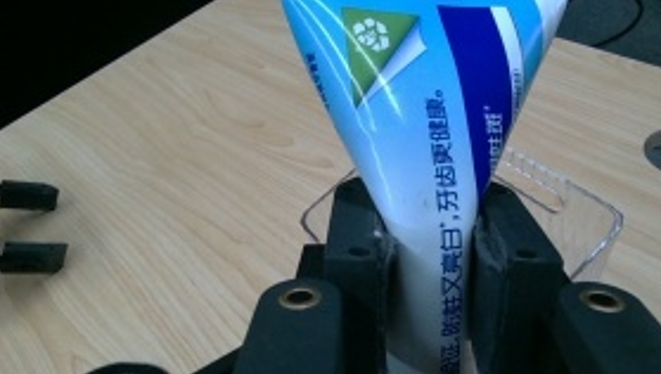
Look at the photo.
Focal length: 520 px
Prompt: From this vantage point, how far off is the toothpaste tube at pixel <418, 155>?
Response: Relative to the camera, the toothpaste tube at pixel <418, 155> sits at a depth of 86 mm.

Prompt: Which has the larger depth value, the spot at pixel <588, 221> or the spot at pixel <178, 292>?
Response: Out of the spot at pixel <588, 221> and the spot at pixel <178, 292>, the one further from the camera is the spot at pixel <178, 292>.

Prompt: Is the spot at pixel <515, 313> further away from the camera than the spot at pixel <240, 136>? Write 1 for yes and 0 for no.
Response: 0

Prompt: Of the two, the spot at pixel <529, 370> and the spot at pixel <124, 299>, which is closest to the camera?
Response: Looking at the spot at pixel <529, 370> and the spot at pixel <124, 299>, what sits nearer the lens is the spot at pixel <529, 370>.

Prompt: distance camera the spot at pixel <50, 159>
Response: From where the picture was taken, the spot at pixel <50, 159> is about 510 mm away.

